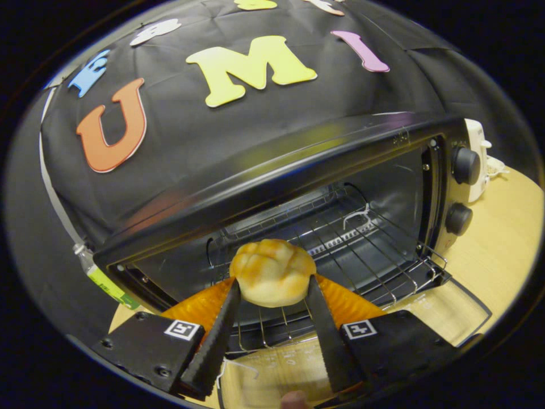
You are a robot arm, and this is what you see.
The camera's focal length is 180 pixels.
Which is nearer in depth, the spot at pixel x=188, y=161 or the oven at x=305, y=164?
the oven at x=305, y=164
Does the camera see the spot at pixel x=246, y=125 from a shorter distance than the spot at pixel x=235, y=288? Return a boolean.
false
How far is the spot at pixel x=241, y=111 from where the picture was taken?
420 mm
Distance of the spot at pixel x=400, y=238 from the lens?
169 mm
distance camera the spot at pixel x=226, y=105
409 mm
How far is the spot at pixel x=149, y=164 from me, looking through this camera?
410 mm
